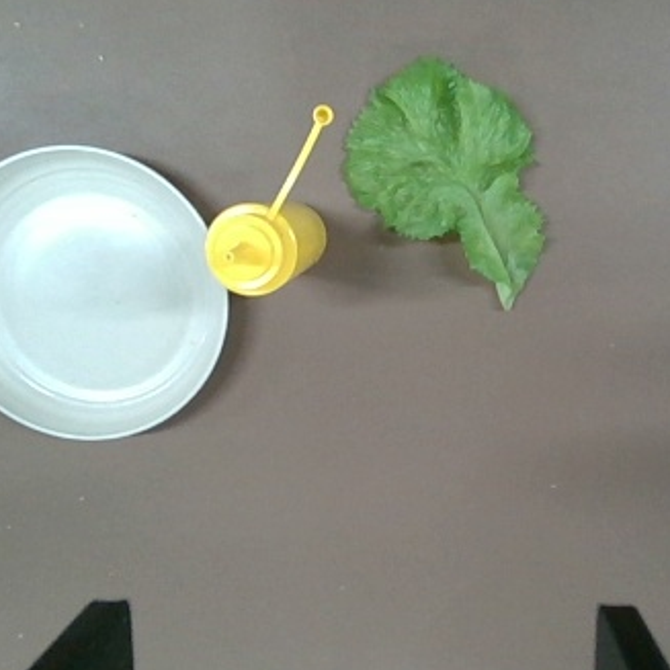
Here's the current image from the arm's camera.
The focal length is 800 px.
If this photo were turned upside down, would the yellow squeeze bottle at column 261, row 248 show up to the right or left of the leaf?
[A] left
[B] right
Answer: B
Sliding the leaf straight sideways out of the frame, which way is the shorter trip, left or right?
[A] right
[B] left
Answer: A
